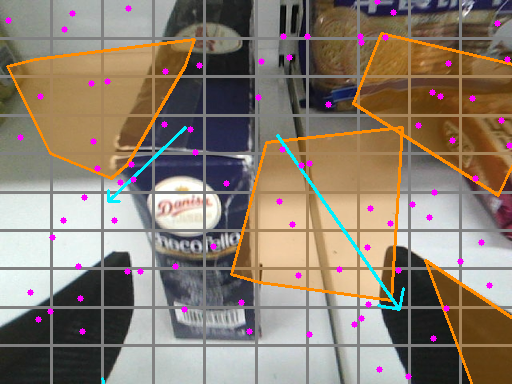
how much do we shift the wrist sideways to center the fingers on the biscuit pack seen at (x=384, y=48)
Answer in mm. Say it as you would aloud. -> right: ninety-nine millimetres
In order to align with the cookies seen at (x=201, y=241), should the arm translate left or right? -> left
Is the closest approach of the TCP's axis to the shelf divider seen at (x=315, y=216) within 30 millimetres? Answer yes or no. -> no
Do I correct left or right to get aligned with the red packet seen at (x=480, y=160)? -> right
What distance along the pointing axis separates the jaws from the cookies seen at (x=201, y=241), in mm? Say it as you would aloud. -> twenty-four millimetres
